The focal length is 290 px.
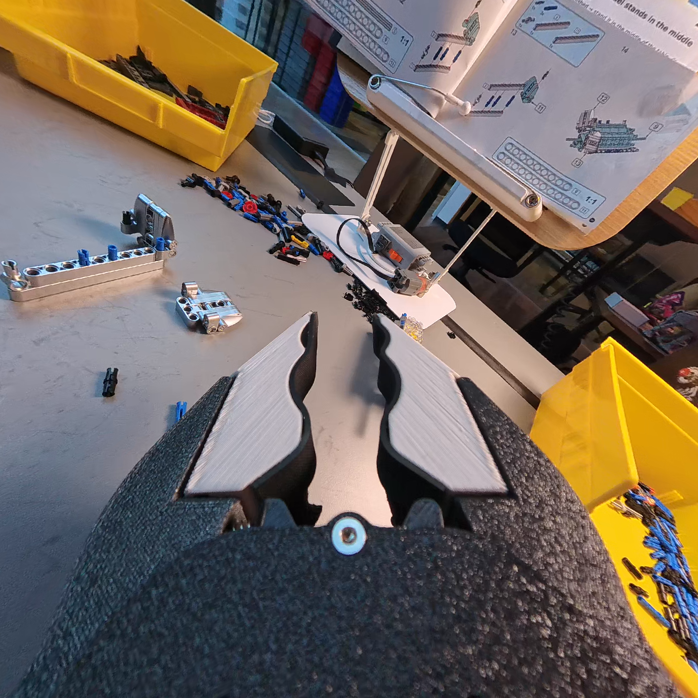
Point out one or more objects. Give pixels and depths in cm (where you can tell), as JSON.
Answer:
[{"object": "instruction sheet", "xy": [559, 105], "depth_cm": 25.7}, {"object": "lone black pin", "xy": [109, 381], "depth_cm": 15.3}, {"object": "cable", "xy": [339, 238]}]

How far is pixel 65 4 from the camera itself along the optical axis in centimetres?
32.2

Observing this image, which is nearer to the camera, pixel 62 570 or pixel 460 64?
pixel 62 570

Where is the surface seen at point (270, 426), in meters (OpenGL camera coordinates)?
(-0.021, -0.021, -0.078)

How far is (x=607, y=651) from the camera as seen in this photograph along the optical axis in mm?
41

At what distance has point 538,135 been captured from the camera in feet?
0.87

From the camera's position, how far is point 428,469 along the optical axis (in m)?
0.07

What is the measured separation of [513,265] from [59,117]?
210.7 centimetres

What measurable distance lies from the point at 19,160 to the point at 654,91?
19.93 inches

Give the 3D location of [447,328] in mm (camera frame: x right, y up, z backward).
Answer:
(132, 27, -392)

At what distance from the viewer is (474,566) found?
4.8 cm

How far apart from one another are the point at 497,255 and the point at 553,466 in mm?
2125

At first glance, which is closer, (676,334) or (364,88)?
(364,88)

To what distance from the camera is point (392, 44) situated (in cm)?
27.1

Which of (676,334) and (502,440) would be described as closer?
(502,440)

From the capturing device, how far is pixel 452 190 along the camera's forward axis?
11.301 ft

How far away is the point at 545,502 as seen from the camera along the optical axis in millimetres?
61

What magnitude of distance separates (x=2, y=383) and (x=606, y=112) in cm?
45.1
